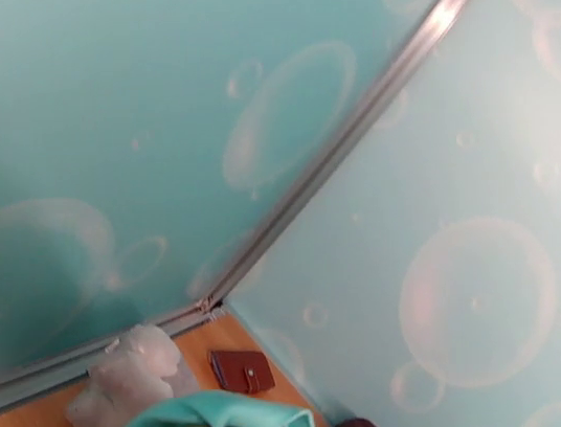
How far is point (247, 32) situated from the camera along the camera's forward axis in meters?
0.375

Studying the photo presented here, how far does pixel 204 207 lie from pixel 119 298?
0.173m

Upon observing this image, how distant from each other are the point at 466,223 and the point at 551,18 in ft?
1.280

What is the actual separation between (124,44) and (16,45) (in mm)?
85

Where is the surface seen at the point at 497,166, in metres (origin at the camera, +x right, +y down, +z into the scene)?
(0.351, -0.077, 0.636)

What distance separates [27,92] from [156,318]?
1.775 feet

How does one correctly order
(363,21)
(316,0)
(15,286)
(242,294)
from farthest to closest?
(242,294) → (363,21) → (316,0) → (15,286)

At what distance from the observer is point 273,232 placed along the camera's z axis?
0.782 m

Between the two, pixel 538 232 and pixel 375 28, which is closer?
pixel 375 28

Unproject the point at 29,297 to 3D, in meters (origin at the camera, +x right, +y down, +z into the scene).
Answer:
(-0.260, 0.087, 0.399)

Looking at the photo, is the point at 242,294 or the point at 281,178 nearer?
the point at 281,178

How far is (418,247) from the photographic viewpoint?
2.294 ft

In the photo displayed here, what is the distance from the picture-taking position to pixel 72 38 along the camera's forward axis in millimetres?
242

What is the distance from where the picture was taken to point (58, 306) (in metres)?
0.456

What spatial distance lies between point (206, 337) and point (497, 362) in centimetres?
50.2

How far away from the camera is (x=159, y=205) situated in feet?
1.576

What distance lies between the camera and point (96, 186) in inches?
14.61

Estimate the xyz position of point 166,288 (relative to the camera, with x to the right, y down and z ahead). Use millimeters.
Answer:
(-178, 117, 672)

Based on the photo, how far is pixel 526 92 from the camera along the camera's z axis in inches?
23.69

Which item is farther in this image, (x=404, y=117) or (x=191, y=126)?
(x=404, y=117)

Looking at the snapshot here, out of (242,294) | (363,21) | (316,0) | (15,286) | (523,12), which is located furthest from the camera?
(242,294)

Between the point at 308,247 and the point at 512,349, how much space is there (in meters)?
0.411

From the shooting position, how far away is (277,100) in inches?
20.11
